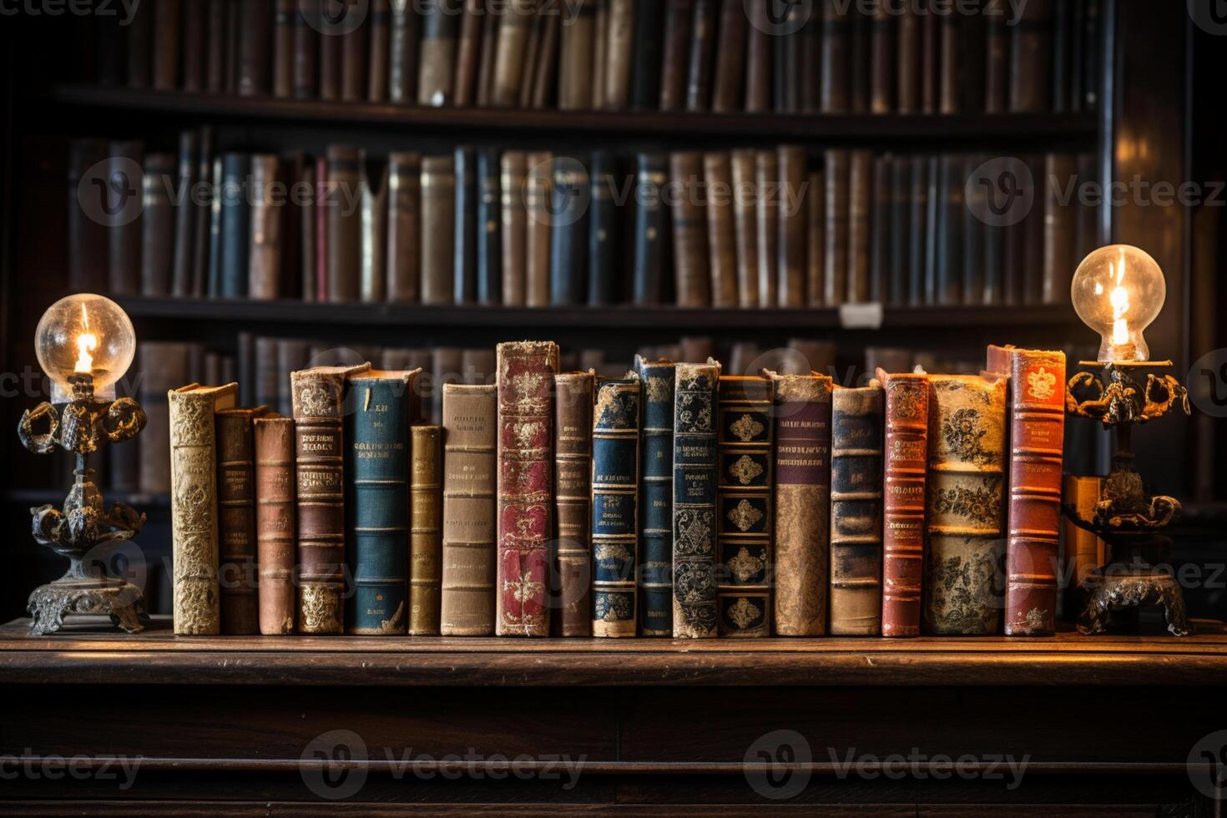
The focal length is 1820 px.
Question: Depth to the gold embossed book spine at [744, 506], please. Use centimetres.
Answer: Around 148.5 centimetres.

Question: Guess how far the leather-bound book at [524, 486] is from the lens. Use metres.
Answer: Around 1.481 metres.

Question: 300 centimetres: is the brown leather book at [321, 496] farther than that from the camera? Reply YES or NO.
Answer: NO

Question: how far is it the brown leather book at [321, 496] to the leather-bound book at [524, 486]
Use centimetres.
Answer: Straight line: 16.6 centimetres.

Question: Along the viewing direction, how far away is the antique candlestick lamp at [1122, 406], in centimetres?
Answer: Around 148.8 centimetres.

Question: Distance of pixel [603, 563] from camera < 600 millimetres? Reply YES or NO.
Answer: NO

